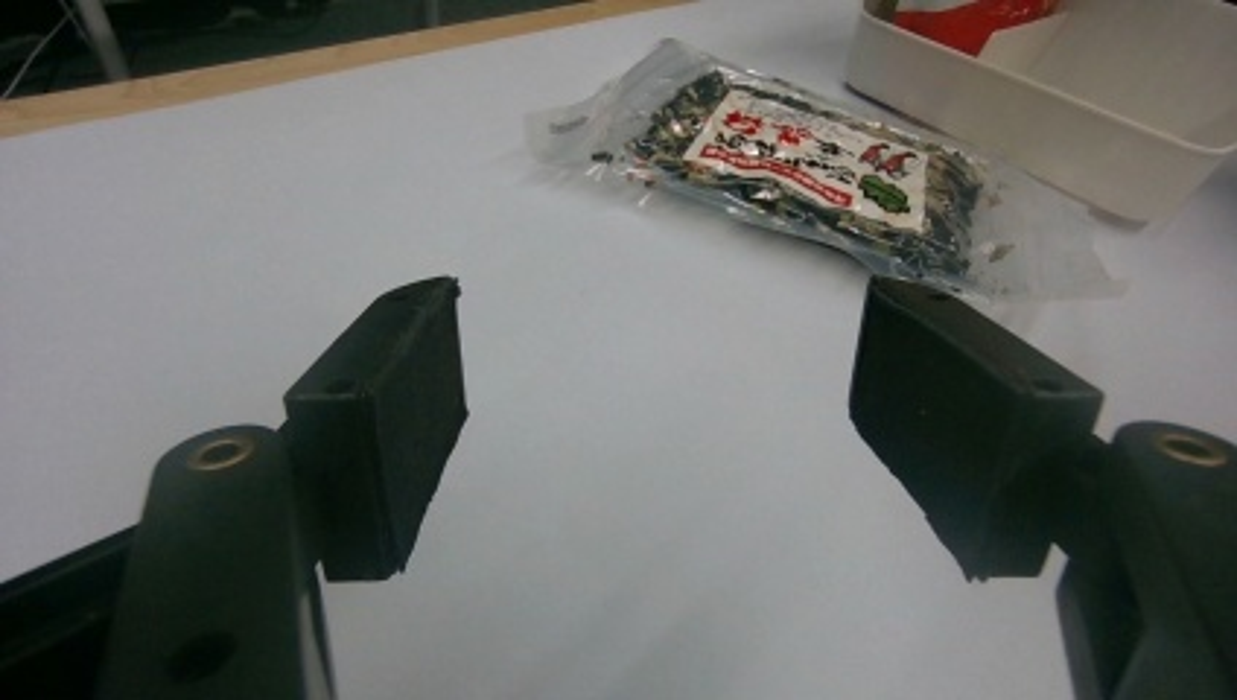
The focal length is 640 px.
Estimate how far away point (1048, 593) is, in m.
0.194
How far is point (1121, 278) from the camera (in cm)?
32.9
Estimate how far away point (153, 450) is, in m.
0.182
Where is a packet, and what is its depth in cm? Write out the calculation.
Position in the image: (698, 126)
Edges: (596, 96), (1097, 263)
Size in the image = sqrt((1097 - 596)^2 + (263 - 96)^2) = 528 px
Real size: about 26.7 cm
Depth = focal length * real size / size in the image = 640 * 26.7 / 528 = 32.4 cm
